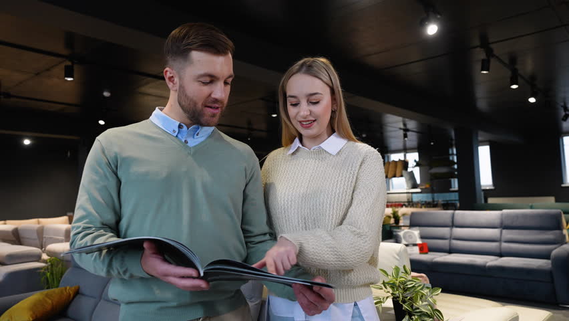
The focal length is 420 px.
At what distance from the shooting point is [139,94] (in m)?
6.76

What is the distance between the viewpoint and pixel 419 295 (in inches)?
67.6

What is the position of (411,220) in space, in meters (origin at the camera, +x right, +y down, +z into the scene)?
(1.91, 0.90, 6.25)

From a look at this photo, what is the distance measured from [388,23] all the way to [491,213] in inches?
119

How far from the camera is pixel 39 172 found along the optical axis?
36.8 ft

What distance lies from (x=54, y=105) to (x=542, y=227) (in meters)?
7.98

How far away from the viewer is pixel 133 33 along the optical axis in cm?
367

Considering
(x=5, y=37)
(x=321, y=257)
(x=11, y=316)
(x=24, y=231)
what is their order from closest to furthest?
(x=321, y=257) → (x=11, y=316) → (x=5, y=37) → (x=24, y=231)

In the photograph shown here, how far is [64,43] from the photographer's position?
14.9ft

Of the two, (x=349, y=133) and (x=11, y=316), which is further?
(x=11, y=316)

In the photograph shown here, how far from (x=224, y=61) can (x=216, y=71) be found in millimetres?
39

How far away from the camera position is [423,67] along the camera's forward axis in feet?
19.4

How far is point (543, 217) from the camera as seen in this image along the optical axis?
16.5ft

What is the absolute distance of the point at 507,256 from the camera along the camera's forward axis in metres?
5.25

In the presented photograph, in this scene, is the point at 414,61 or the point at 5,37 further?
the point at 414,61

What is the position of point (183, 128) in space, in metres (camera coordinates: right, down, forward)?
(-0.27, -0.08, 1.09)

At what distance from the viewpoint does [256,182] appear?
1.18m

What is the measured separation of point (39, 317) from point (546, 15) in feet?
17.5

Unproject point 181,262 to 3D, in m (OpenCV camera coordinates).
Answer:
(-0.21, 0.21, 0.87)

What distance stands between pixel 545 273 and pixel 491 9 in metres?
2.92

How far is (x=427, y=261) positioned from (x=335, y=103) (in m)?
4.68

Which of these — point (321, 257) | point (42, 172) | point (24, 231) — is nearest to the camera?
point (321, 257)
